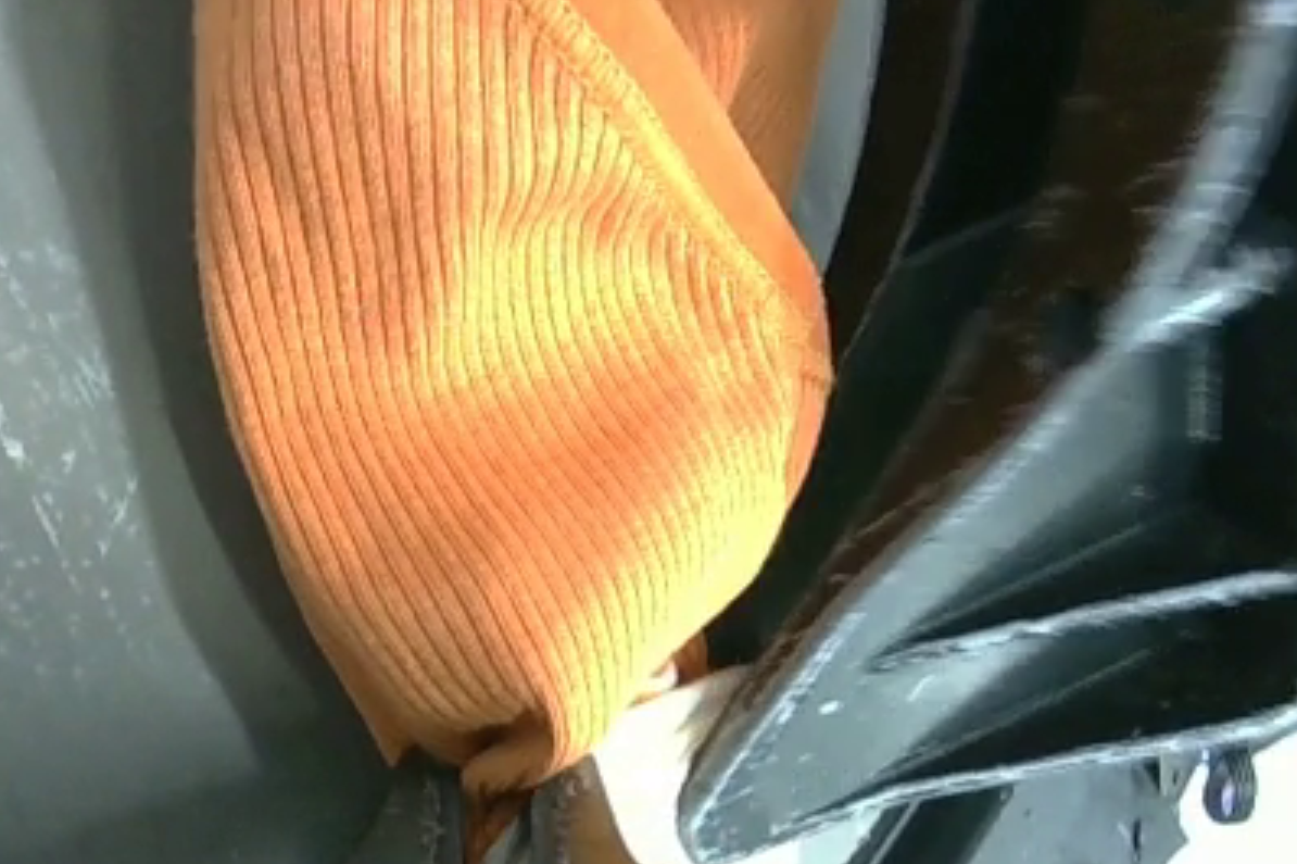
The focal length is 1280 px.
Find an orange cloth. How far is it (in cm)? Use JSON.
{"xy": [513, 60], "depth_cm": 10.2}
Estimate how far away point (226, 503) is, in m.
0.127
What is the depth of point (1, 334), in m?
0.108
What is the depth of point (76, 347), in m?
0.113
